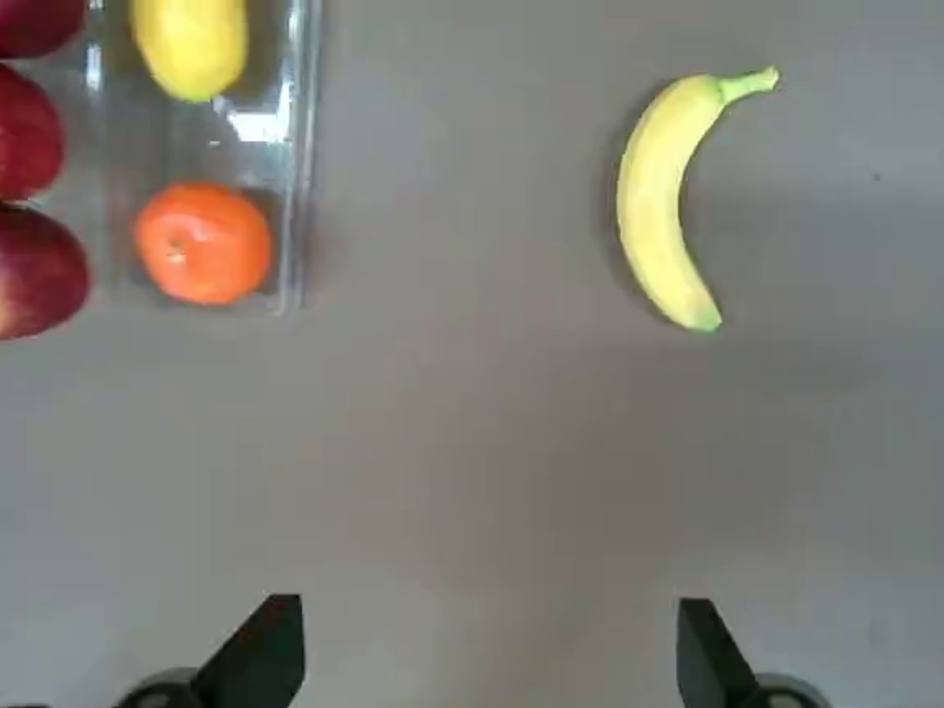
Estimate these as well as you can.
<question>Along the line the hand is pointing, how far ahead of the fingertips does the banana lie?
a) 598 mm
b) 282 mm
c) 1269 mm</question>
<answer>b)</answer>
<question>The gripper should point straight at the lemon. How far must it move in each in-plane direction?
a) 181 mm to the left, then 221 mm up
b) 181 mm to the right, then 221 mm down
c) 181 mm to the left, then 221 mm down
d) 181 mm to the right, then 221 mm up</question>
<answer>a)</answer>
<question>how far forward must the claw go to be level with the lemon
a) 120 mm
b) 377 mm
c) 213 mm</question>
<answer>c)</answer>
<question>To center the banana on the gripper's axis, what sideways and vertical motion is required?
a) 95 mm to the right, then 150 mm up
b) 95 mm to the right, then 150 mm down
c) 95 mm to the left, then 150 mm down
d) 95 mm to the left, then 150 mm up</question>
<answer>a)</answer>
